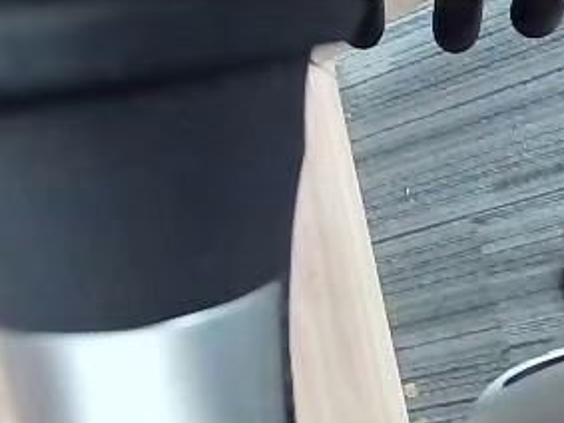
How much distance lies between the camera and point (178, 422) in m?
0.068

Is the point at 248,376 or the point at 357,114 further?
the point at 357,114

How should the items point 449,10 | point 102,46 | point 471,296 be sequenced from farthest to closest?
point 471,296 → point 449,10 → point 102,46

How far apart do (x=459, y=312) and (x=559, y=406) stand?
510mm

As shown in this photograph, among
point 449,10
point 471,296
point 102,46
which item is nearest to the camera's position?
point 102,46

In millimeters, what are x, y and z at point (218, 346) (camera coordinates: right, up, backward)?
(-7, -15, -68)

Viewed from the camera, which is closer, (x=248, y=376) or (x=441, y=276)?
(x=248, y=376)

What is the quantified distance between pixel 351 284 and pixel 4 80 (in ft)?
1.915

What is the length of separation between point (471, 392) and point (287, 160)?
0.590m

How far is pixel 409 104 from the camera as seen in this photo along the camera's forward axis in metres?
0.654

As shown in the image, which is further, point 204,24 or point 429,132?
point 429,132

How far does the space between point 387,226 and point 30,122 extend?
61.6 centimetres

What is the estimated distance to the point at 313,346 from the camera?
0.617m

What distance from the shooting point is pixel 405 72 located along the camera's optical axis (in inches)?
25.99

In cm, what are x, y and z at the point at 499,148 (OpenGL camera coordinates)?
(22.5, 6.4, -59.9)

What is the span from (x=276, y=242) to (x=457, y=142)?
58.8cm

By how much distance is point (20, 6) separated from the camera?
0.053 m

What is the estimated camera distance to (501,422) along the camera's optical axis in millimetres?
128

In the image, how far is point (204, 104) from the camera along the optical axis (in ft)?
0.194

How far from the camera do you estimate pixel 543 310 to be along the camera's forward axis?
56.4cm

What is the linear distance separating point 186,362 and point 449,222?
58.4 centimetres

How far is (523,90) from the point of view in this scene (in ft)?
1.937

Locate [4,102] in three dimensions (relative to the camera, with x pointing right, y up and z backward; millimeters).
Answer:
(-24, 9, -56)
